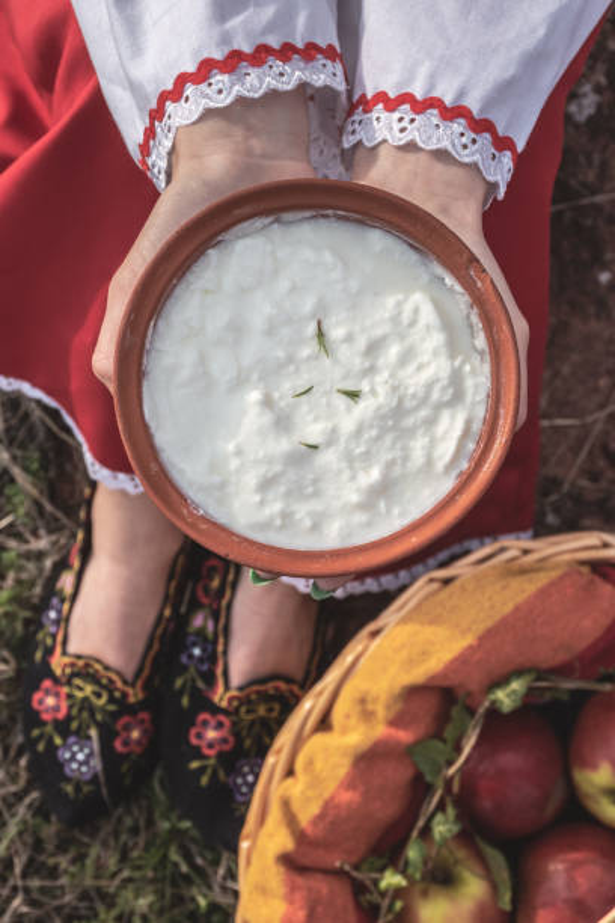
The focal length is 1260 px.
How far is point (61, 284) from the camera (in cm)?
67.4
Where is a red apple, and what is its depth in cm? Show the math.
Location: (514, 777)
Edge pixels: (499, 839), (529, 709)
Size in pixels = √((529 - 499)² + (839 - 709)²) = 133 px
Actual size ≈ 7.8 cm
Depth = focal length × actual size / size in pixels = 1260 × 7.8 / 133 = 73.9 cm
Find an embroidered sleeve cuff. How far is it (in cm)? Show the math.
Location: (229, 88)
Edge pixels: (139, 147), (333, 45)
Size in pixels = √((333 - 139)² + (147 - 45)²) = 219 px
Actual size ≈ 10.3 cm
Depth = focal length × actual size / size in pixels = 1260 × 10.3 / 219 = 59.3 cm
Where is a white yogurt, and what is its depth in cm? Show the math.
Location: (294, 389)
Edge pixels: (143, 395), (487, 371)
Size in pixels = √((487 - 143)² + (395 - 371)²) = 345 px
Actual size ≈ 14.6 cm
Depth = focal length × actual size / size in pixels = 1260 × 14.6 / 345 = 53.3 cm
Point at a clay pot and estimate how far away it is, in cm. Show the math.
Location: (371, 216)
Edge pixels: (145, 270), (495, 472)
Size in pixels = √((495 - 145)² + (472 - 270)²) = 404 px
Actual size ≈ 17.1 cm
Depth = focal length × actual size / size in pixels = 1260 × 17.1 / 404 = 53.3 cm
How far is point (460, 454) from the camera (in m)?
0.540
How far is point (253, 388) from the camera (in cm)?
53.1
